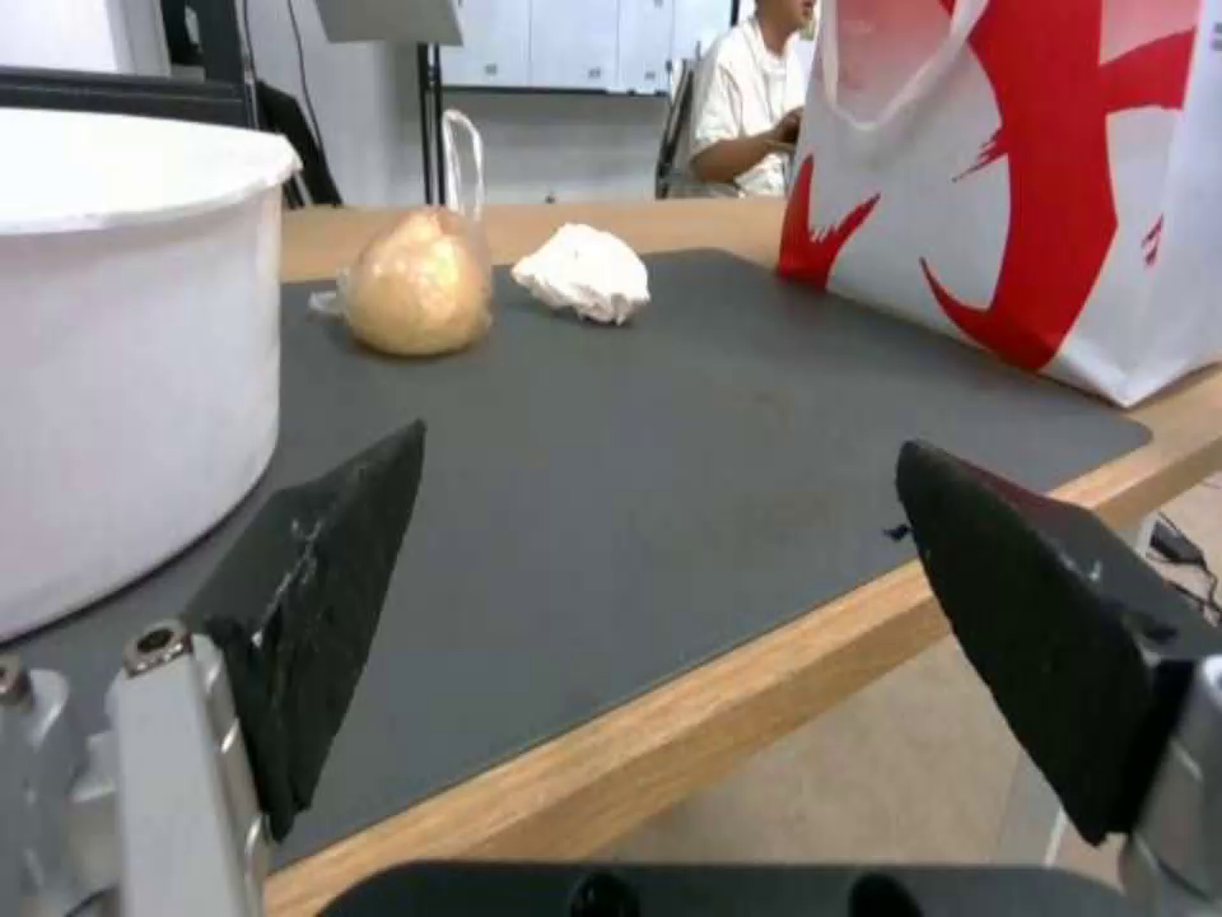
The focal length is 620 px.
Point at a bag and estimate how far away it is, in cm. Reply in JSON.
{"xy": [1007, 176], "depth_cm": 38.0}
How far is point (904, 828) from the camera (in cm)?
102.9
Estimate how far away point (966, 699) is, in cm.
126.7
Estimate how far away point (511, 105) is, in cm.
288.6
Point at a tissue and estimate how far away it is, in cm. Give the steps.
Pixel: (587, 271)
Opposite edges: (534, 254), (648, 294)
Apparent size = √((648 - 534)² + (294 - 254)²) = 121 px
Actual size ≈ 8.6 cm
Depth = focal length × actual size / apparent size = 620 × 8.6 / 121 = 44.1 cm
